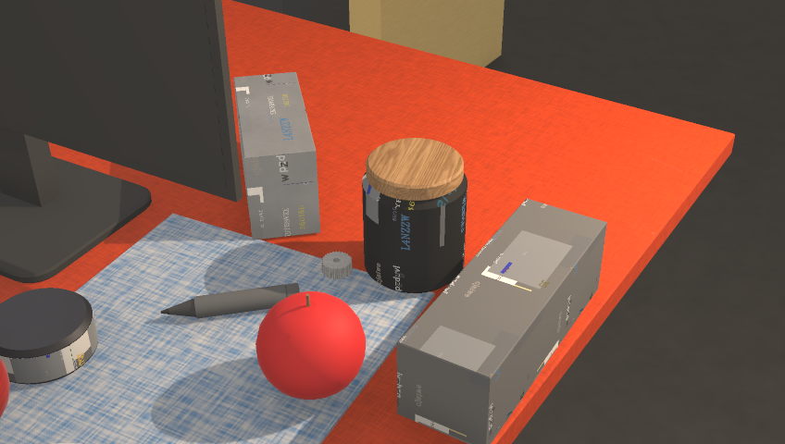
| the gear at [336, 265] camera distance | 88.3 centimetres. |
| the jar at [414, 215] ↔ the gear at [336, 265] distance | 10.5 centimetres. |
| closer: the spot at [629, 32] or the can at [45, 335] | The can at [45, 335]. |
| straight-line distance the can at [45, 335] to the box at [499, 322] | 34.7 centimetres. |
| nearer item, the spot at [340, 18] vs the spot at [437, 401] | The spot at [437, 401]. |
